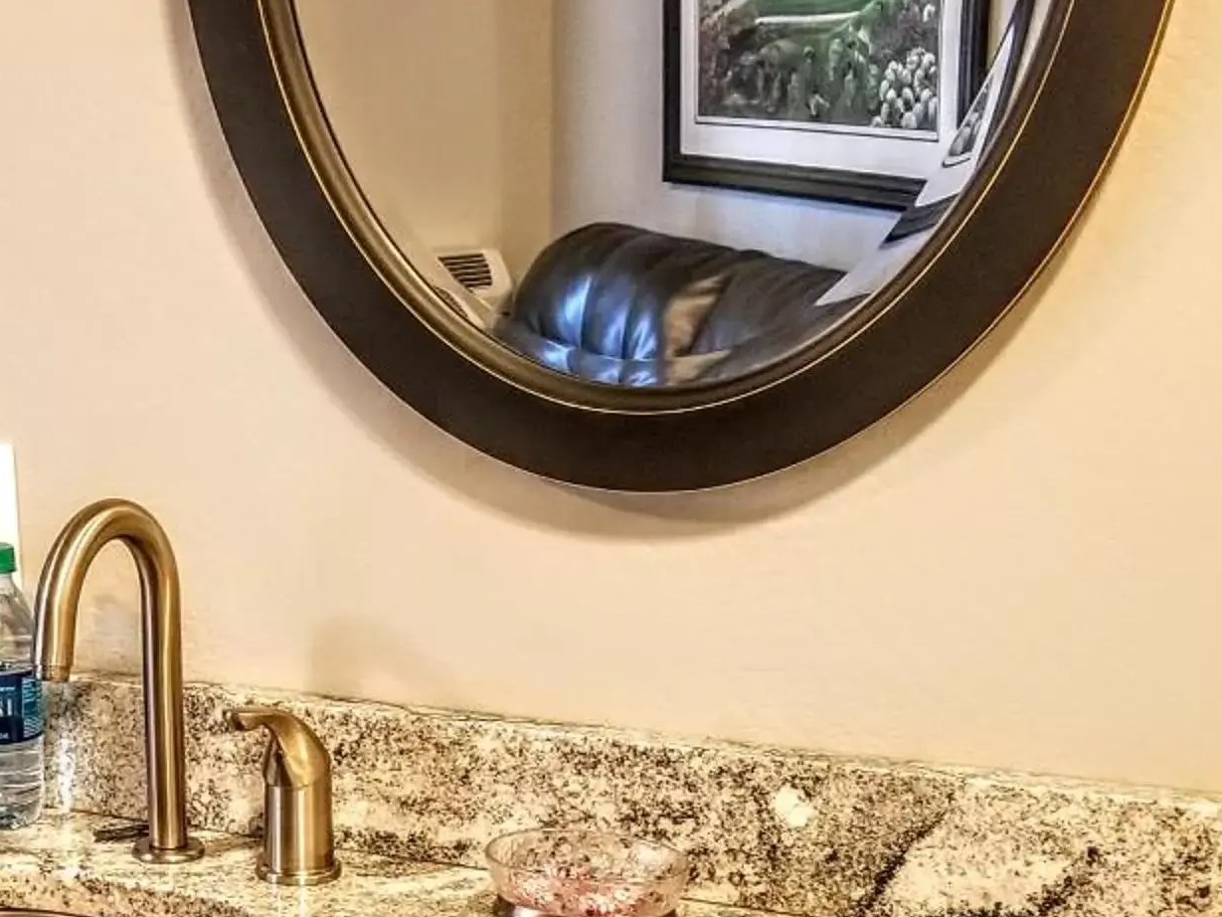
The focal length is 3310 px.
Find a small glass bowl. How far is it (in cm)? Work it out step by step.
Position in the image: (586, 884)
Edges: (493, 875), (684, 896)
Apparent span = √((684 − 493)² + (896 − 875)²) = 192 px
True span ≈ 12.2 cm
Distance = focal length × true span ÷ apparent span = 3310 × 12.2 ÷ 192 = 210.3 cm
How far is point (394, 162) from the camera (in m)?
2.167
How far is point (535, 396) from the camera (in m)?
2.148
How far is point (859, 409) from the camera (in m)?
2.042
